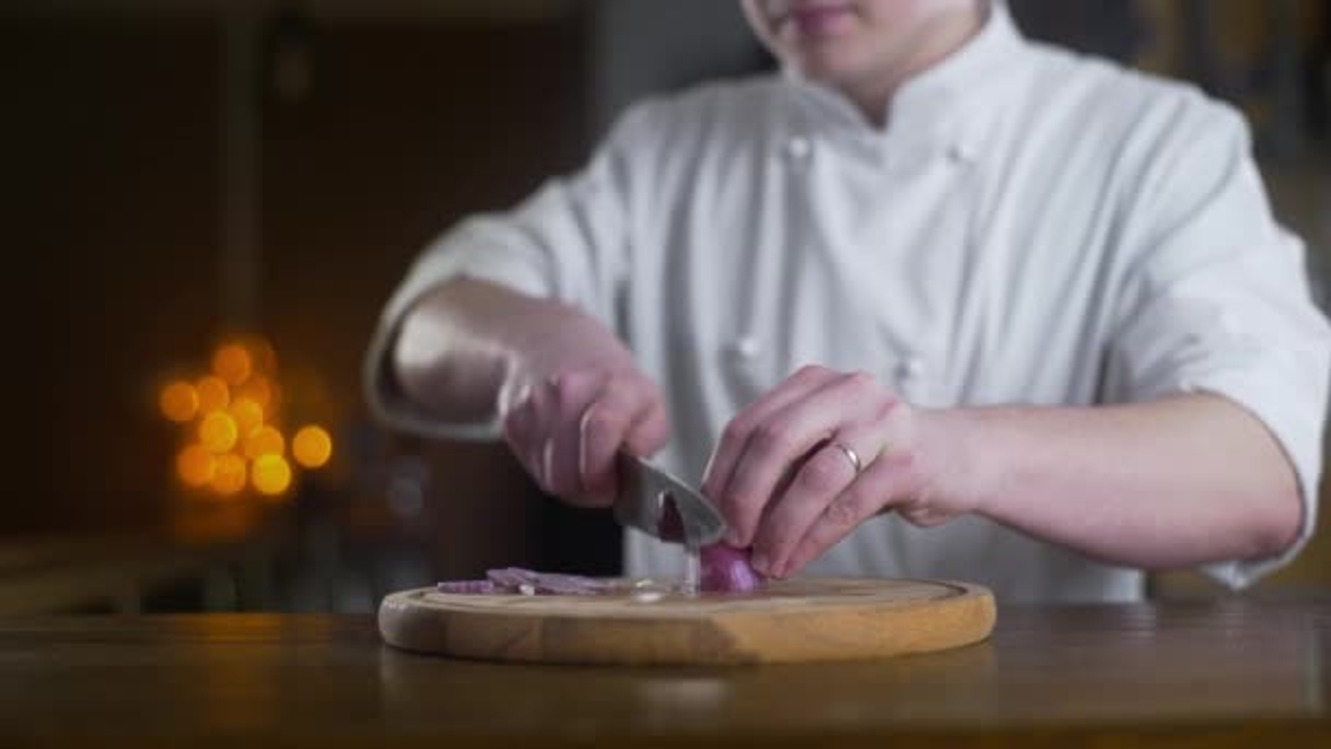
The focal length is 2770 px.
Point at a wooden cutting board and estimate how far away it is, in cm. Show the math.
Location: (695, 623)
Edges: (379, 631), (992, 618)
Apparent size = sqrt((992 - 379)^2 + (631 - 618)^2) = 613 px
Physical size: about 29.9 cm
Depth = focal length * physical size / apparent size = 2770 * 29.9 / 613 = 135.1 cm
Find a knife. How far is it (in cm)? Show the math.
Location: (664, 504)
Edges: (618, 469), (719, 539)
Apparent size = sqrt((719 - 618)^2 + (539 - 469)^2) = 123 px
Physical size: about 6.7 cm
Depth = focal length * physical size / apparent size = 2770 * 6.7 / 123 = 150.9 cm
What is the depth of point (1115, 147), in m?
2.046
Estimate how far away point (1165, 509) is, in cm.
168.4
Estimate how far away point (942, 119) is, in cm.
208.5
